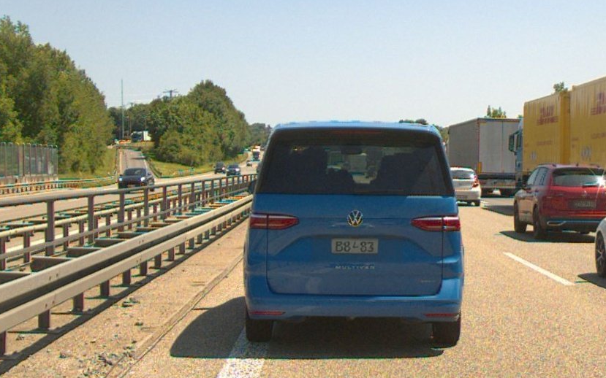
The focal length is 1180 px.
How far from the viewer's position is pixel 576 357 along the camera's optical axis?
9622 mm

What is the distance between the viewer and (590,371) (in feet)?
29.3

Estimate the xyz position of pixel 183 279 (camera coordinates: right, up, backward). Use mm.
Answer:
(-1530, -1108, -15271)

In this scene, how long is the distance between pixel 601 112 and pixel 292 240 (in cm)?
2539

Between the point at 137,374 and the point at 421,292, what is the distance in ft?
7.77

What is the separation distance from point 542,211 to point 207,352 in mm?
16535

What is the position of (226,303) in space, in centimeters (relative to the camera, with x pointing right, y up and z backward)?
(-86, -123, -1337)

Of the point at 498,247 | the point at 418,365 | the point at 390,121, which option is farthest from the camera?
the point at 498,247

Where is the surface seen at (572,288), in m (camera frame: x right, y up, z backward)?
(3.52, -1.24, -15.31)

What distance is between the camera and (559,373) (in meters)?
8.95

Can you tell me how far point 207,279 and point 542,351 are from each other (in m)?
6.37

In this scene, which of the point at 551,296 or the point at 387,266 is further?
the point at 551,296

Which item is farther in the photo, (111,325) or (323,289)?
(111,325)

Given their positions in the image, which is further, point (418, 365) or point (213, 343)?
point (213, 343)

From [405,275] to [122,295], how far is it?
185 inches

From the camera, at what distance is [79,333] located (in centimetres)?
1019

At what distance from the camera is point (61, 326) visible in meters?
10.6

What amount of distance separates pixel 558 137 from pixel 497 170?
71.6 ft

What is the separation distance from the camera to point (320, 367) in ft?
30.0

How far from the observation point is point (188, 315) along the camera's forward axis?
12211 millimetres

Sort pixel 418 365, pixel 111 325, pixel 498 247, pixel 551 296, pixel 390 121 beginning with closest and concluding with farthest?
pixel 418 365
pixel 390 121
pixel 111 325
pixel 551 296
pixel 498 247

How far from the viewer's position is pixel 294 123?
32.4 feet

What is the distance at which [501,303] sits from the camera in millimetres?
13656
